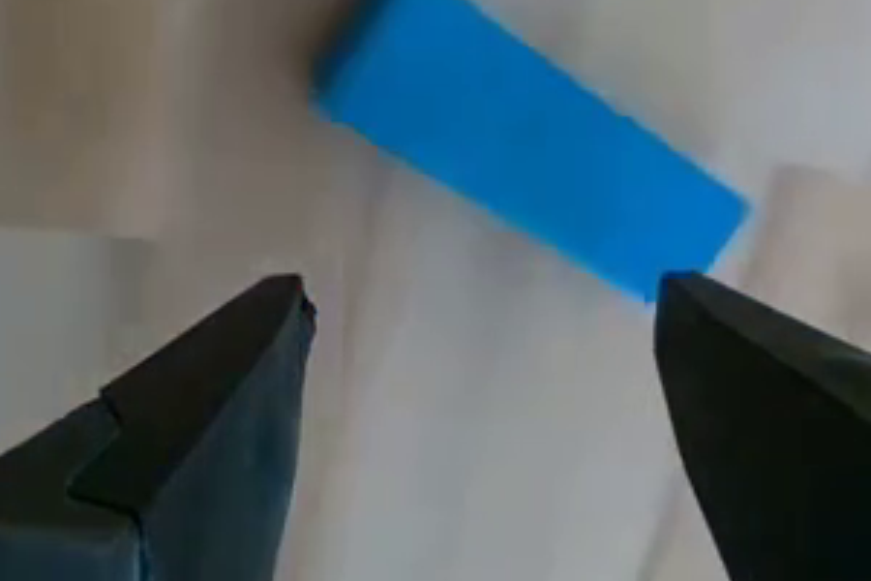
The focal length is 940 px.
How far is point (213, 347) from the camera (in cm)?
8.7
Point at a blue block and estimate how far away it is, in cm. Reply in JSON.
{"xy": [457, 97], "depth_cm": 14.7}
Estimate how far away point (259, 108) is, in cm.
15.1
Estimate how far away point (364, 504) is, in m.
0.180
